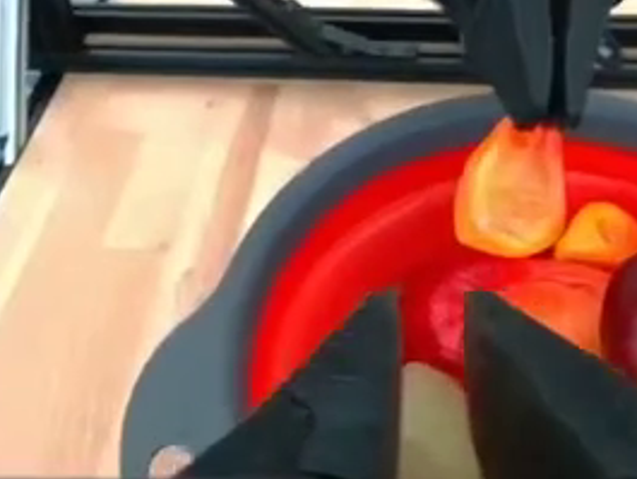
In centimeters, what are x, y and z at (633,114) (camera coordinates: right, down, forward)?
(11.0, -4.3, 26.2)

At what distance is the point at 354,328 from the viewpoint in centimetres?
9.2

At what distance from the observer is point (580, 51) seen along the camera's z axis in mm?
177

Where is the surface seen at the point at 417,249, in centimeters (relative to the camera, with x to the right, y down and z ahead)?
(3.5, 0.3, 27.4)

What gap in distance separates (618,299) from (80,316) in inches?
14.36

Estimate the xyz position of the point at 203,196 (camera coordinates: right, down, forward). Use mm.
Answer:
(-81, -31, 549)

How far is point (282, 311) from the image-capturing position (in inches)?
9.45

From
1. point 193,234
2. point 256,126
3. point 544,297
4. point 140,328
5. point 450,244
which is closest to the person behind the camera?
point 544,297

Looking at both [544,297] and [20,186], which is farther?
[20,186]

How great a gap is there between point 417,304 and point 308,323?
0.04 meters

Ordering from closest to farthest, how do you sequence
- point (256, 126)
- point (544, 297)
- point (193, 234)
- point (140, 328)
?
point (544, 297), point (140, 328), point (193, 234), point (256, 126)

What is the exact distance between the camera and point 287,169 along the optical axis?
1.840 ft

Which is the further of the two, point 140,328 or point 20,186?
point 20,186

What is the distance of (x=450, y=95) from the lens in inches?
23.51

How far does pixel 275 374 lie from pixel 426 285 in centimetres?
6.5

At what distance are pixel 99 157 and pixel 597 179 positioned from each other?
409 millimetres

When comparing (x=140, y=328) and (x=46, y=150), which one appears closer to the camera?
(x=140, y=328)

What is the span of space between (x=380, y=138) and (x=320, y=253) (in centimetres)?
4.4

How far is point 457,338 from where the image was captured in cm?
24.8

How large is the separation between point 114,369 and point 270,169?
0.592 feet

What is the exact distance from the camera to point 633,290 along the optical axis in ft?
0.68

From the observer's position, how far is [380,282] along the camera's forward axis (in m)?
0.27

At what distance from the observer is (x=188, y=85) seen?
628 mm
